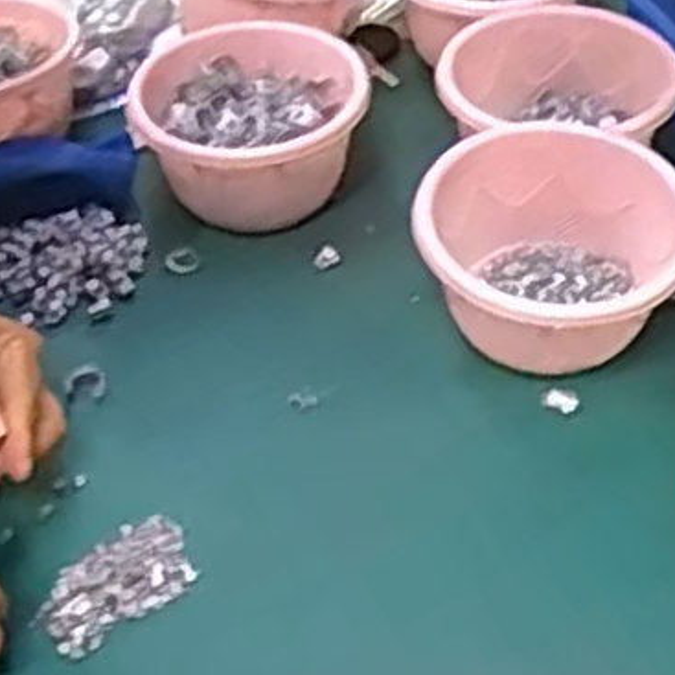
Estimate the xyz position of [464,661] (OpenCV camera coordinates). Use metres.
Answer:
(0.059, 0.149, 0.597)

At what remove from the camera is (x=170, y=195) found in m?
0.839

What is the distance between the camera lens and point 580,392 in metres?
0.714

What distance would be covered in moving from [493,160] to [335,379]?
0.532 feet

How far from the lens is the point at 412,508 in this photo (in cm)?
64.9

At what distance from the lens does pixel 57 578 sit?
64.0cm

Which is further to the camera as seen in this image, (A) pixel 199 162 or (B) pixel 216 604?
(A) pixel 199 162

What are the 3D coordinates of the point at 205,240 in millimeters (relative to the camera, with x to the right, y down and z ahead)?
(-86, -64, 818)

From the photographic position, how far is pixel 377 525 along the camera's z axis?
2.124ft

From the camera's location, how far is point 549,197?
75.8 cm

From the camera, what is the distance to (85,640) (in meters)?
0.620

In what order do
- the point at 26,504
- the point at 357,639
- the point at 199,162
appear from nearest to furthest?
the point at 357,639 → the point at 26,504 → the point at 199,162

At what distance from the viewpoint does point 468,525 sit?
0.640m

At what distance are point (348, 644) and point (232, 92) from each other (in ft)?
1.260

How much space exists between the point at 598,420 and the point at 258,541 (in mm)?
198

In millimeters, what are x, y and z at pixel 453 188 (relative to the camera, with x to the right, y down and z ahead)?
(70, -90, 751)

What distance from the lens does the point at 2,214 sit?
0.810 meters

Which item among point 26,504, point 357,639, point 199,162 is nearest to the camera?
point 357,639

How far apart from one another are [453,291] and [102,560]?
0.758ft

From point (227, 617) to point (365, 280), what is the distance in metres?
0.242

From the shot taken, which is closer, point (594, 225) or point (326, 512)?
point (326, 512)

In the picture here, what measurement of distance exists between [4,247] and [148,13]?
233 mm

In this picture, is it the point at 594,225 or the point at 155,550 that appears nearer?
the point at 155,550
